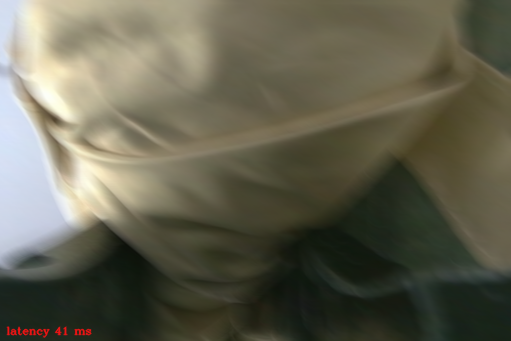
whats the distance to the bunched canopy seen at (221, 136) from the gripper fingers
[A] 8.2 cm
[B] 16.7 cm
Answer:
[A] 8.2 cm
